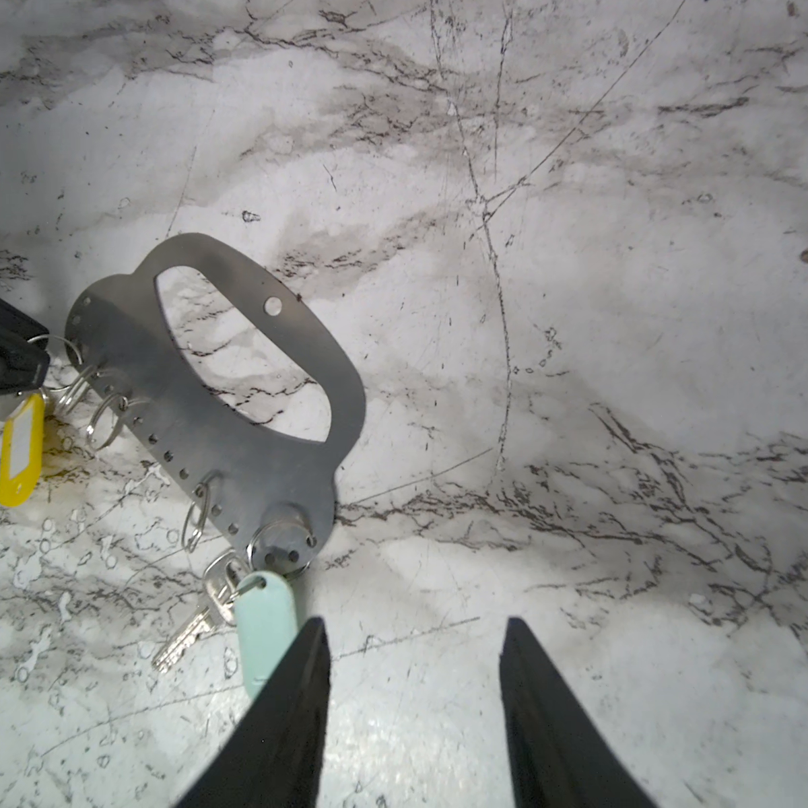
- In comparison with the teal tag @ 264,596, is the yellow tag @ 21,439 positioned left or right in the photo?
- Left.
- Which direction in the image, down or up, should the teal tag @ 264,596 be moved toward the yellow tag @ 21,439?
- Up.
